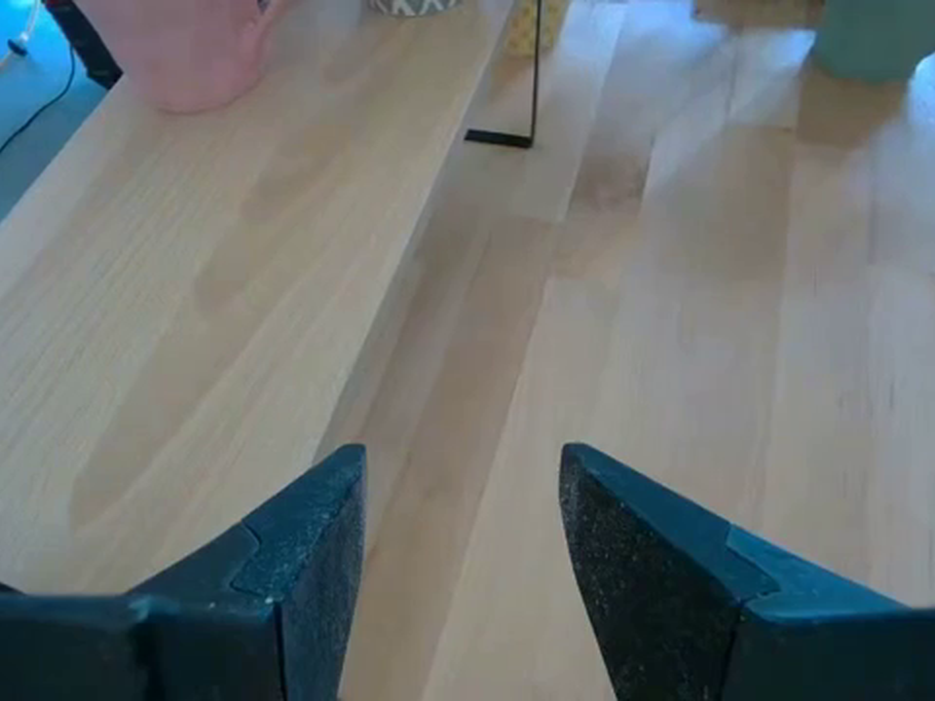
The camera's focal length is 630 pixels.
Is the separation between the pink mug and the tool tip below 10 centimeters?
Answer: No.
